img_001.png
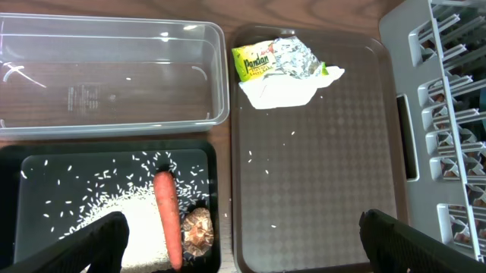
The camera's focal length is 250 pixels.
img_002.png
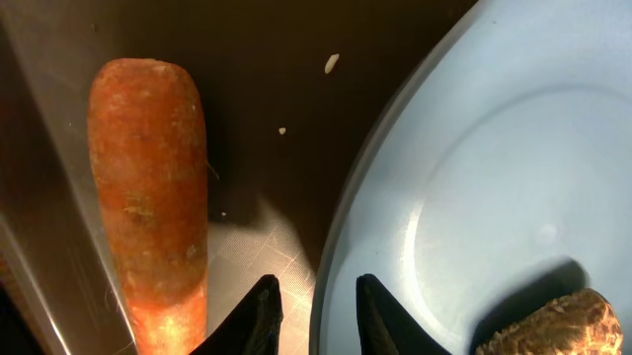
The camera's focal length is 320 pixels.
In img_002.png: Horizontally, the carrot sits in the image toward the left.
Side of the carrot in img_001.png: left.
